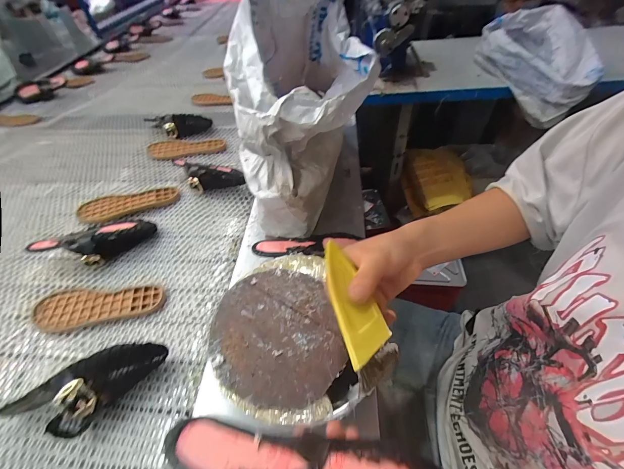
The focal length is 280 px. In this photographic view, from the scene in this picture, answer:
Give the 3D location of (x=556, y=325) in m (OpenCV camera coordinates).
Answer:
(0.223, 0.082, 0.257)

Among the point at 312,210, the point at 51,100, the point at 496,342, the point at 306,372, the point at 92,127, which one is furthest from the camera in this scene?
the point at 51,100

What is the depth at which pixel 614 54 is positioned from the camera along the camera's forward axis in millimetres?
1090

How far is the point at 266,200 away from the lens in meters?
0.471

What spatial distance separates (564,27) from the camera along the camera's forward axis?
2.730ft

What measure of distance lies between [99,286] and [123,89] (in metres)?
0.884

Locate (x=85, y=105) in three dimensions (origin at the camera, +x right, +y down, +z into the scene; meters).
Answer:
(-0.828, -0.470, 1.032)

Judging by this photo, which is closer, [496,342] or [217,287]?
[496,342]

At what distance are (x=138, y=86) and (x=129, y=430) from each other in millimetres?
1139

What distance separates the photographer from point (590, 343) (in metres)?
0.224

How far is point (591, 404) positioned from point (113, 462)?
516mm

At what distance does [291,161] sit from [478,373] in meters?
0.425

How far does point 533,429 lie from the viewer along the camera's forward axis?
25.4cm

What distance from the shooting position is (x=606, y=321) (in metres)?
0.207

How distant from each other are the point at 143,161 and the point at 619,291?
3.071 ft

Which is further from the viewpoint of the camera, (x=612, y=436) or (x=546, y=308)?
(x=546, y=308)

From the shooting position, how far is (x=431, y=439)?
0.434 metres

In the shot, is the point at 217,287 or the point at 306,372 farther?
the point at 217,287

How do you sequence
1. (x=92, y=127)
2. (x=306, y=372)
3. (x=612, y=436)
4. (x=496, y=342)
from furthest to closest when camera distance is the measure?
(x=92, y=127) → (x=496, y=342) → (x=306, y=372) → (x=612, y=436)

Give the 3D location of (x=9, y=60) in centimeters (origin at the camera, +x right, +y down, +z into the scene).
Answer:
(-117.9, -67.5, 109.9)

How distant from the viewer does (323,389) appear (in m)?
0.327

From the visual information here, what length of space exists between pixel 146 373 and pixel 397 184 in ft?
4.055

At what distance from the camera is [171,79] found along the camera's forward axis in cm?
114.2
